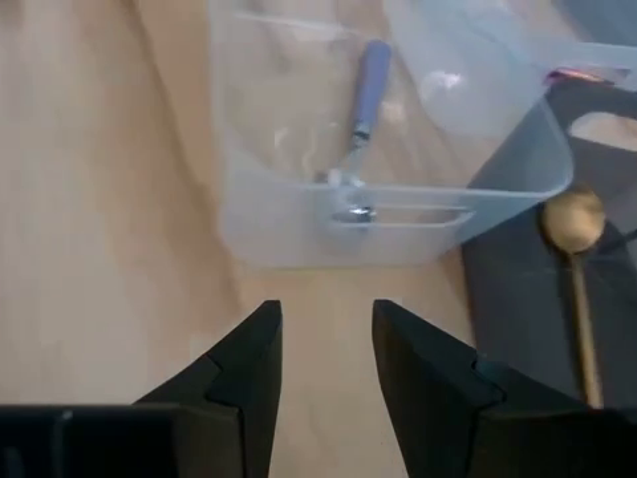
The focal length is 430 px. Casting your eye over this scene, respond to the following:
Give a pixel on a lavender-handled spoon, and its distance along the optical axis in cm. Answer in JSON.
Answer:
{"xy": [361, 120], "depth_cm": 26.0}

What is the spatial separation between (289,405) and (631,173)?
235 mm

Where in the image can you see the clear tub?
[268,199]

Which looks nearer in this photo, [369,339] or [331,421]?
[331,421]

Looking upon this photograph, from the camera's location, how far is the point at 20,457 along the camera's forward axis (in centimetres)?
3.4

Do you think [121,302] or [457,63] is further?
[457,63]

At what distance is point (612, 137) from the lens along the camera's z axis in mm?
238

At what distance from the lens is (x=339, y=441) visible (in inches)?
7.07

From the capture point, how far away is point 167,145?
0.218 m

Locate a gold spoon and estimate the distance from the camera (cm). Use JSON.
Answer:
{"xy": [573, 266], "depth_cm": 26.0}

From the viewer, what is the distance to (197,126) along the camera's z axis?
0.229 metres

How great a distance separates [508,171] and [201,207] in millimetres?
150

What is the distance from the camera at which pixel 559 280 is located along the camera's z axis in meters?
0.255

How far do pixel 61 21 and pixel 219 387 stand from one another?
259mm

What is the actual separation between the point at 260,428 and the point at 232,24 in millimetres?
266

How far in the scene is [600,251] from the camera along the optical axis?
0.274 m

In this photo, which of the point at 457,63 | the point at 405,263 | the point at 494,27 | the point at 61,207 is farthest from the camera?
the point at 494,27

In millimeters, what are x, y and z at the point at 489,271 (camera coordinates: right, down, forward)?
(93, 18, 242)

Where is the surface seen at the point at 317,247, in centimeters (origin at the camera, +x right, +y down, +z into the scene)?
(-0.1, 0.4, 19.5)

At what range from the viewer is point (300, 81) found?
0.267 meters
